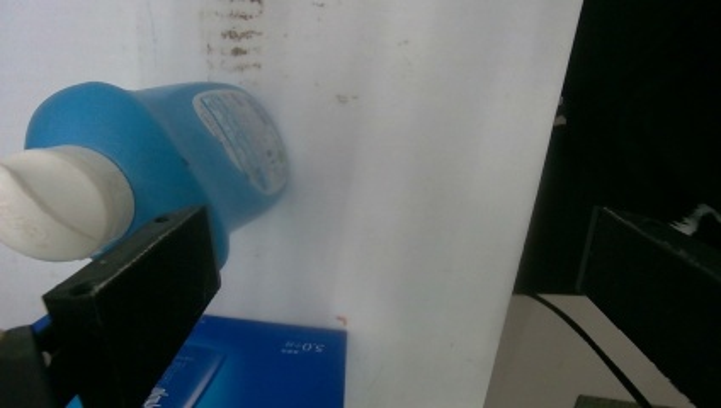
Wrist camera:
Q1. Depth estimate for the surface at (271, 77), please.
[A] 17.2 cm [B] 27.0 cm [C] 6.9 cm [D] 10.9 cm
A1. [B]

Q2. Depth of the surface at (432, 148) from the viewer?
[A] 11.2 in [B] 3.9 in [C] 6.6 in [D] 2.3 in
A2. [A]

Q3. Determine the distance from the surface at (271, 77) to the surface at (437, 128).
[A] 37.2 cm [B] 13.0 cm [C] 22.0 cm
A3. [B]

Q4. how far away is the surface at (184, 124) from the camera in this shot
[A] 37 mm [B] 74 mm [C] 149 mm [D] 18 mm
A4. [C]

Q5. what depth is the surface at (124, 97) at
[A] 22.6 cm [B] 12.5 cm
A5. [B]

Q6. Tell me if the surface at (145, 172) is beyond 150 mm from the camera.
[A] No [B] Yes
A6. [A]

